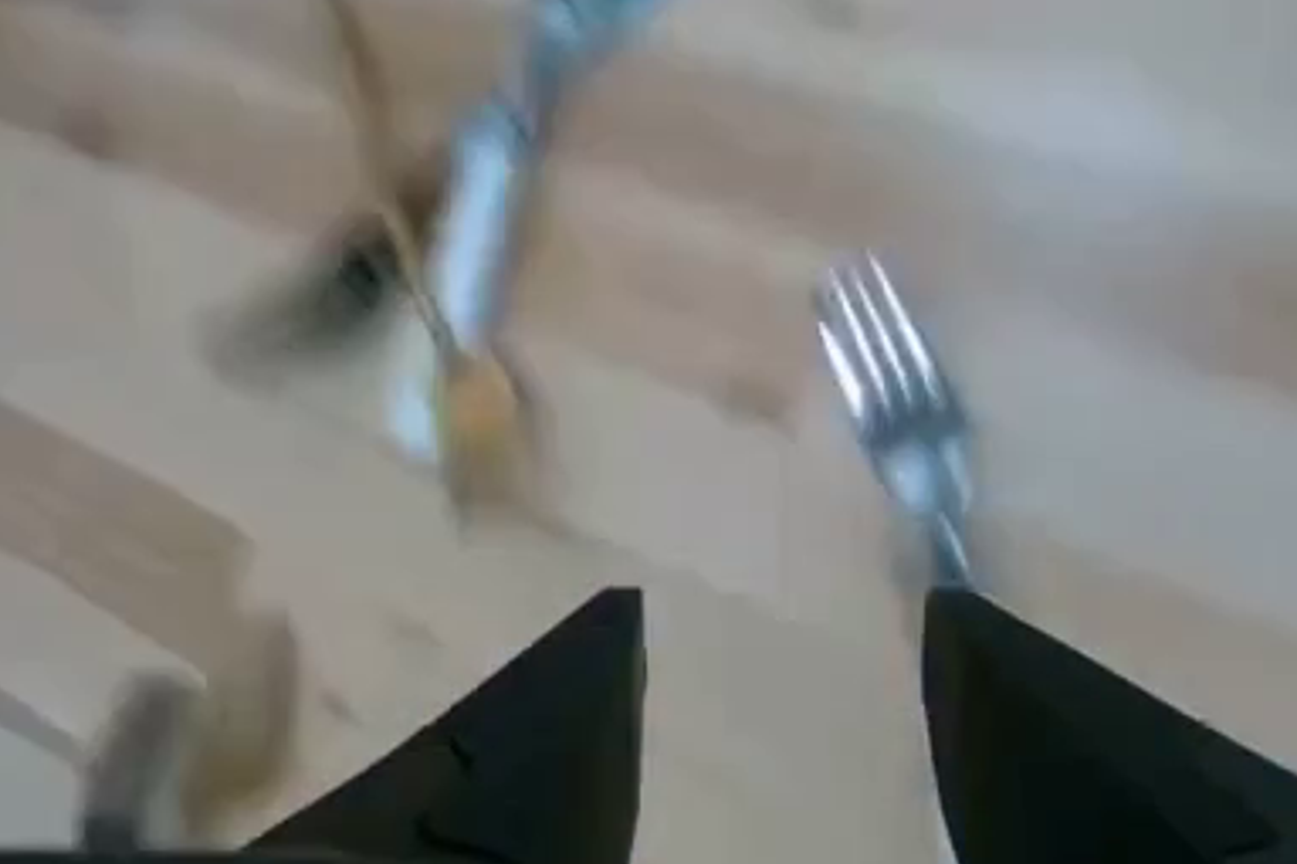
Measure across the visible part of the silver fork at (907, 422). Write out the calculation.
Actual size: about 2.4 cm
Endpoints: (862, 441), (960, 402)
Size in pixels = sqrt((960 - 862)^2 + (441 - 402)^2) = 105 px
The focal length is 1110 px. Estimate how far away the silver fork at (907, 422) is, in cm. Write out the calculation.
Distance from the camera = focal length * actual size / size in pixels = 1110 * 2.4 / 105 = 25.4 cm
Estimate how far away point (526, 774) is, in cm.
6.9
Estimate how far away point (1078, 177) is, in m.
0.25
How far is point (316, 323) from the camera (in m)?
0.32
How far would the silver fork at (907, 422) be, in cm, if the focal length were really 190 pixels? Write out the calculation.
Distance from the camera = focal length * actual size / size in pixels = 190 * 2.4 / 105 = 4.3 cm
